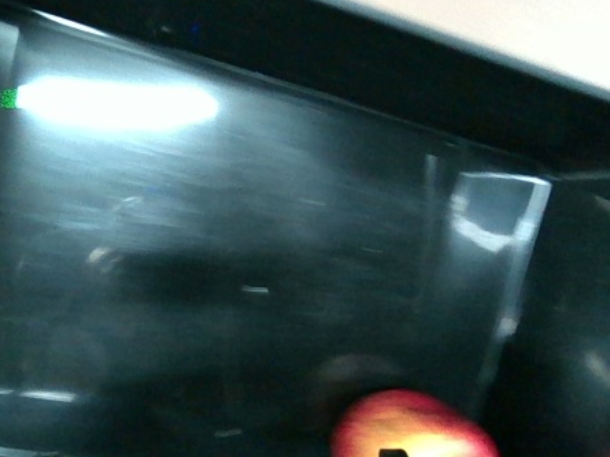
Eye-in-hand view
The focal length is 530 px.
> Please compare point (166, 2) and point (352, 454) and say which is nearer to the camera.
point (166, 2)
> Compute the depth of point (472, 237) in camera coordinates. Answer in centimeters. Number only.
30.9
> Along the viewing direction, how far away is point (113, 397)? Answer in centimeters. Number only.
26.7
> Seen from the camera, which is farther off, point (363, 297) or point (522, 111)?
point (363, 297)
> How far apart are point (113, 397) and point (522, 111) in real space, point to point? Answer in centimeters. Number only.
24.0
> Give me the depth of point (322, 10). Answer in centimeters. Number only.
18.0
